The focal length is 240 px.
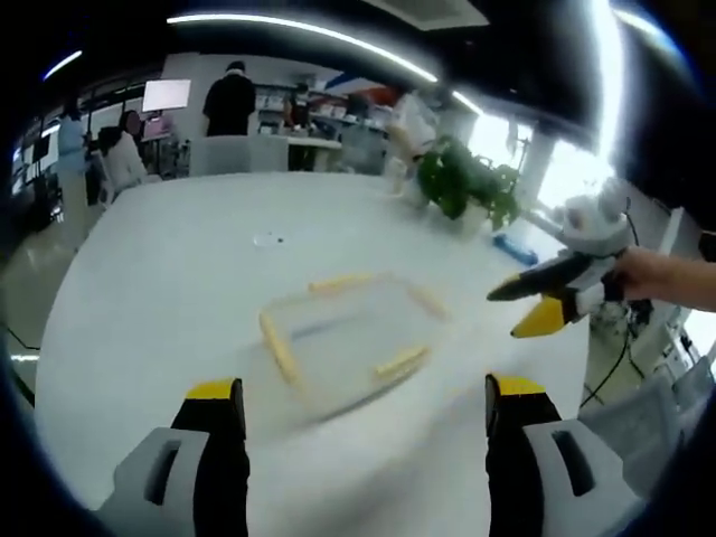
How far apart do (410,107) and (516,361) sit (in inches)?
60.88

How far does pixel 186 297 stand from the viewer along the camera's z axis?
0.26 meters

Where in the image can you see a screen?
[163, 96]

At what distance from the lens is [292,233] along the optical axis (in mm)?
467

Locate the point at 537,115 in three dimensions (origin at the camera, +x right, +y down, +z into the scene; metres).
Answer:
(3.339, -2.970, 2.937)

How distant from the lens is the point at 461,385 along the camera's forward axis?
0.816 ft

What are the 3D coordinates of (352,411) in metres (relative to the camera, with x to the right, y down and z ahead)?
(-0.012, 0.138, 0.202)

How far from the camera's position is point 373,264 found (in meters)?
0.44

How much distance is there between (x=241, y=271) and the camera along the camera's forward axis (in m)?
0.33

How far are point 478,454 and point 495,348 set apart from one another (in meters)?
0.18

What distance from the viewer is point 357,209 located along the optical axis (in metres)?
0.67

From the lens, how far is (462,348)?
0.996 ft

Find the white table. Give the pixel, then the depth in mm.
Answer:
(168,267), 287 mm

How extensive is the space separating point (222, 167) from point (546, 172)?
196.08 inches

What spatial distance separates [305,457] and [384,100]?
5482mm

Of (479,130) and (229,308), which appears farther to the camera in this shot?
(479,130)

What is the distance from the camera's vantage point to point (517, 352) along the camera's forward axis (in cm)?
31.2

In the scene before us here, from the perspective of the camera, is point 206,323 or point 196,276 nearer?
point 206,323

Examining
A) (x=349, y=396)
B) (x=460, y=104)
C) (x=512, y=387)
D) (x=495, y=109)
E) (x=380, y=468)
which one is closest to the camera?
(x=512, y=387)

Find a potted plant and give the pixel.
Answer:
[471,179]

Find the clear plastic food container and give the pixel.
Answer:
[348,340]
